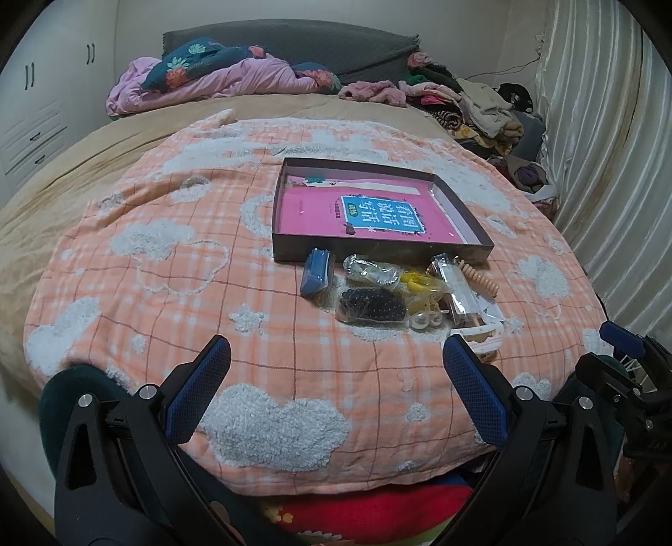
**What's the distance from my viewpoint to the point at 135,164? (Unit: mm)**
457

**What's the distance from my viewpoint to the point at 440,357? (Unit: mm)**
240

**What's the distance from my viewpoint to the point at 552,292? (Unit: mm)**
333

